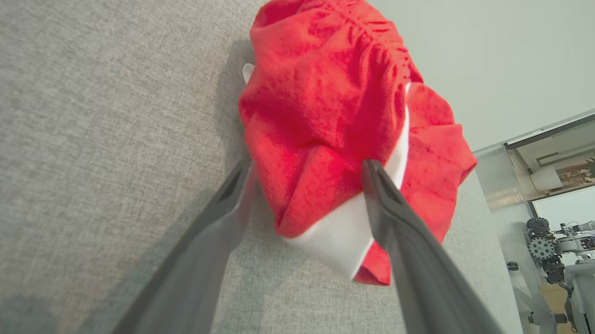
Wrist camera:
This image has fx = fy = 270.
Q1. quick check: pixel column 542, row 255 or the garment located at column 328, row 107 closer to cam?
A1. the garment located at column 328, row 107

Q2. Could you tell me how far apart the garment located at column 328, row 107 and pixel column 98, row 136 really are?
A2. 8.8 cm

Q3. What is the depth value of pixel column 133, row 110?
A3. 10.8 cm

Q4. distance from camera to pixel column 98, row 136?
A4. 9.7 cm

Q5. How far away does pixel column 4, row 22 sit from the point where this was shot?
A5. 8.5 cm

Q6. Depth of pixel column 131, row 228 from the viewer?
A6. 9.7 cm

Q7. depth from camera for pixel column 64, row 208
A7. 8.6 cm

